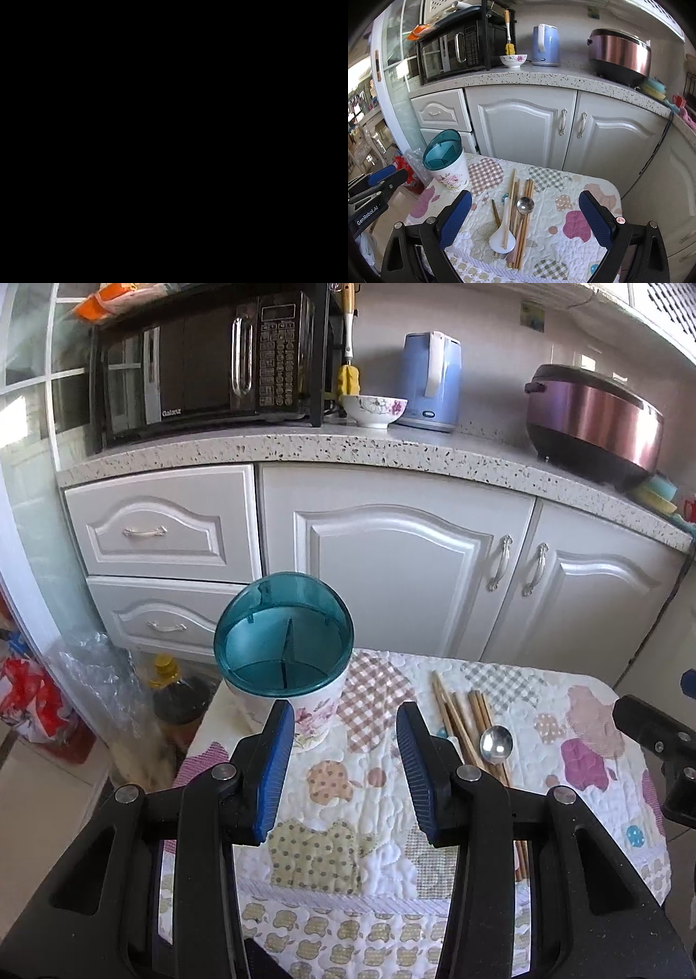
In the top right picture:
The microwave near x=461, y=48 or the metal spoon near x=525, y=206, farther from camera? The microwave.
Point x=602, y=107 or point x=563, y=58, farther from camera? Point x=563, y=58.
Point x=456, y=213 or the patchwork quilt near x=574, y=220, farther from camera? The patchwork quilt near x=574, y=220.
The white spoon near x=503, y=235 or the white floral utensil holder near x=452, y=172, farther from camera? The white floral utensil holder.
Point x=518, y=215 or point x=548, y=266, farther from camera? Point x=518, y=215.
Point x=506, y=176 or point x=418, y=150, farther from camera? Point x=418, y=150.
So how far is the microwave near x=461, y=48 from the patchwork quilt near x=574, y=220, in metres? 0.769 metres.
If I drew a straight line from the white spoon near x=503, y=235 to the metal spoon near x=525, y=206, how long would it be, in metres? 0.084 metres.
